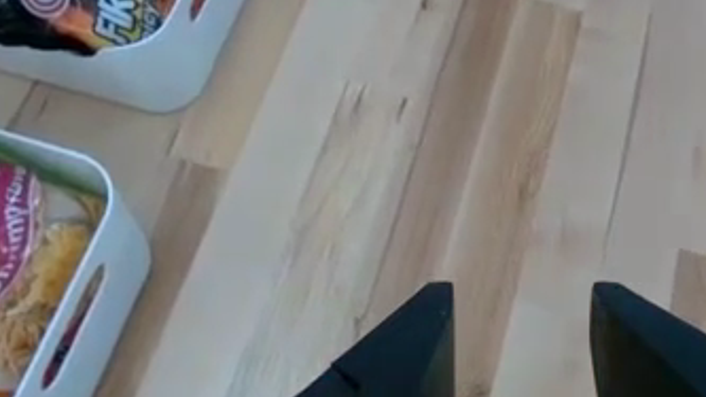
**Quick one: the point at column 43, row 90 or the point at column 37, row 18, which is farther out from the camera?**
point at column 43, row 90

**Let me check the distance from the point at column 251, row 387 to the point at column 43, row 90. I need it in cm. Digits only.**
22.0

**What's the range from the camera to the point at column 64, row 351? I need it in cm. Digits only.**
32.6

